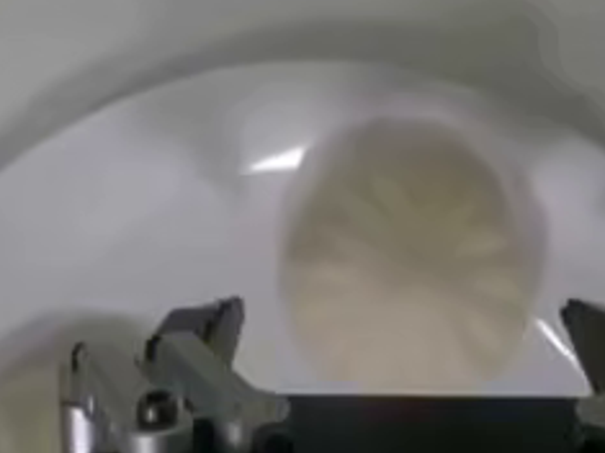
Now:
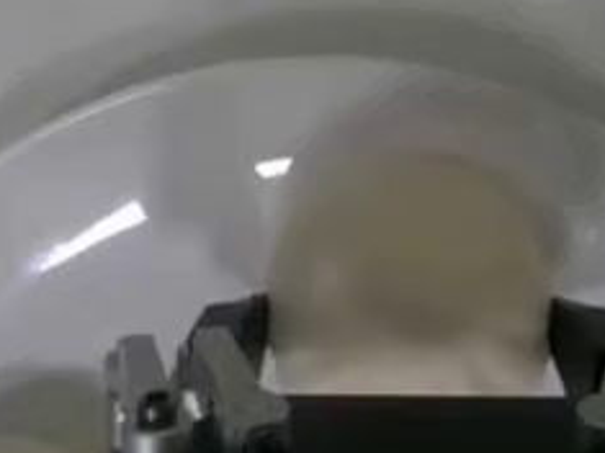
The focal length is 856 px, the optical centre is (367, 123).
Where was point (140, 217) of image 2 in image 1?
[175, 195]
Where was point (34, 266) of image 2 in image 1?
[84, 234]
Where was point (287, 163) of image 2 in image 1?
[298, 154]
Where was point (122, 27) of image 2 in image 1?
[161, 31]
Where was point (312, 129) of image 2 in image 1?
[325, 125]
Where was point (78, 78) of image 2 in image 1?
[122, 74]
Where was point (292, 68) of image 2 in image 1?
[310, 72]
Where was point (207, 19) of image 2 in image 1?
[235, 27]
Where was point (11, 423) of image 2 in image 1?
[61, 367]
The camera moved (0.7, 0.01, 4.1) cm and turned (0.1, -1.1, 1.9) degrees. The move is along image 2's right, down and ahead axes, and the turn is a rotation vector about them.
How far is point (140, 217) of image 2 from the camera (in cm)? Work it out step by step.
Same point in image 1: (175, 195)
Lens distortion: small
Without the rotation = (175, 195) rotated by (-0.1, 1.1, -1.9) degrees = (195, 202)
Disparity in x = 195 - 140 = 55 px
Pixels from centre = 195 - 367 = -172 px
Depth = (focal length * move right - pixels from centre * move ahead) / disparity = (856 * 0.7 - (-172) * 4.1) / 55 = (599.2 - (-705.2)) / 55 = 1304.4 / 55 = 23.7 cm
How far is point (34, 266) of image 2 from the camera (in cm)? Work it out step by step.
Same point in image 1: (84, 234)
Lens distortion: small
Without the rotation = (84, 234) rotated by (-0.1, 1.1, -1.9) degrees = (106, 244)
Disparity in x = 106 - 34 = 72 px
Pixels from centre = 106 - 367 = -261 px
Depth = (focal length * move right - pixels from centre * move ahead) / disparity = (856 * 0.7 - (-261) * 4.1) / 72 = (599.2 - (-1070.1)) / 72 = 1669.3 / 72 = 23.2 cm
